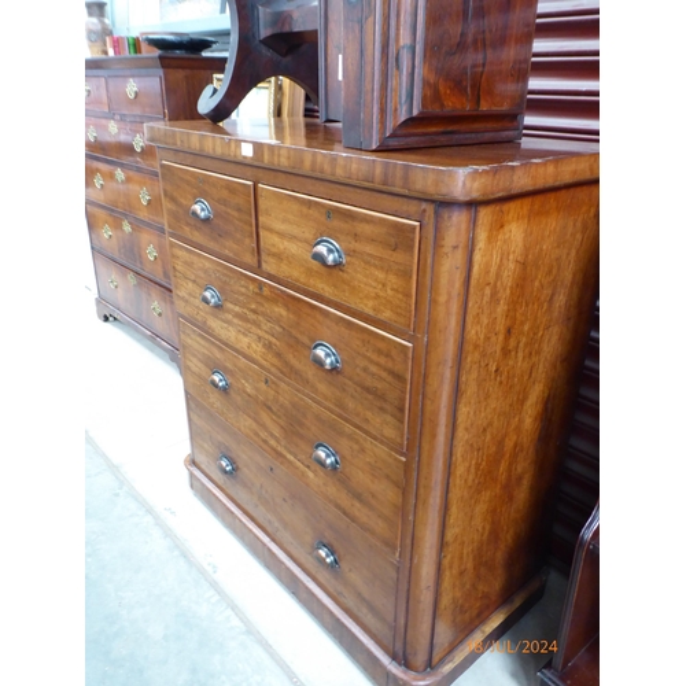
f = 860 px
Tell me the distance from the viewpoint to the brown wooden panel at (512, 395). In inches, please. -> 68.9in
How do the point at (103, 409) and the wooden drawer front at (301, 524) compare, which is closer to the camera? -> the wooden drawer front at (301, 524)
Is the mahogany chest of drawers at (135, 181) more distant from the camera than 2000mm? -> yes
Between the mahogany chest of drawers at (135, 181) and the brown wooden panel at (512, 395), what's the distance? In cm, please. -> 183.4cm
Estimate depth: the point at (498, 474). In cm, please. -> 182.0cm
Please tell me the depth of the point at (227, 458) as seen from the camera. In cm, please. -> 229.5cm
